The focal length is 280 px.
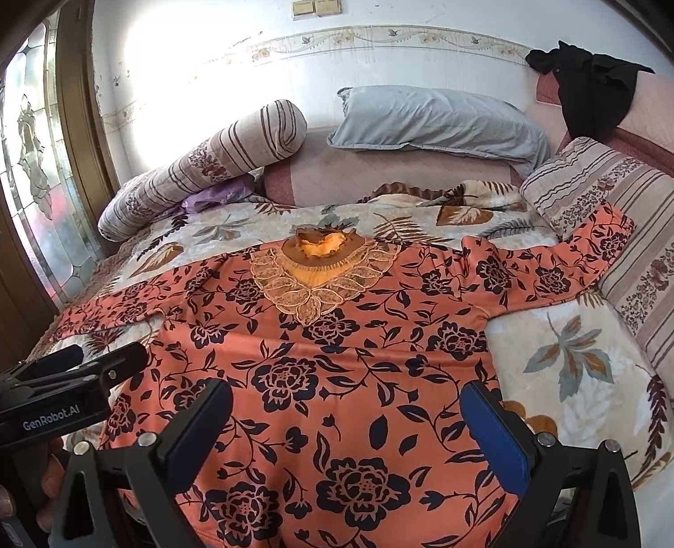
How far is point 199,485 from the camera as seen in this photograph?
0.180 metres

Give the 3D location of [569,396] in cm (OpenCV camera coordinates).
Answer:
(27.2, 13.5, 20.9)

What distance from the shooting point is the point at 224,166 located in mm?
617

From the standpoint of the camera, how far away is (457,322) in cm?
32.1

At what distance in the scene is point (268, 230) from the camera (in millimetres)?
630

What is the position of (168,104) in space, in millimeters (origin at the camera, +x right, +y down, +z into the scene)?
(-707, -733, 830)

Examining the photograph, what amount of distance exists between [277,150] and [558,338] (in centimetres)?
67.5

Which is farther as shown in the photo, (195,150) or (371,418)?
(195,150)

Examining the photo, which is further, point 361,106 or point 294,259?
point 361,106

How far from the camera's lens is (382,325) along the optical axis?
34.4 centimetres

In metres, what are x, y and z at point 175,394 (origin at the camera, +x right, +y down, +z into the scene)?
(-0.192, 0.137, 0.260)

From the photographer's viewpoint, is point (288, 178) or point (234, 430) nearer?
point (234, 430)

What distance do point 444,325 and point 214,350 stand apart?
11.65 inches

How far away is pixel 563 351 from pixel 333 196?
633 millimetres

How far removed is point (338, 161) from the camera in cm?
69.4

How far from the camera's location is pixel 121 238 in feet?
2.439

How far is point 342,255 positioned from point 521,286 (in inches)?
12.28

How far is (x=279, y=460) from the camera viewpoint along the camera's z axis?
0.680ft

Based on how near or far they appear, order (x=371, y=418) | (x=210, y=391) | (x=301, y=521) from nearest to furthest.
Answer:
1. (x=210, y=391)
2. (x=301, y=521)
3. (x=371, y=418)

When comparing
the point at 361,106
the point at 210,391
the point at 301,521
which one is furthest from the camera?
the point at 361,106

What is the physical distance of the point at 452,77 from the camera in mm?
718

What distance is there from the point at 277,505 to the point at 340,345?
0.201 metres

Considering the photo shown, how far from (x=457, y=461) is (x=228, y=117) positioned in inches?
46.23
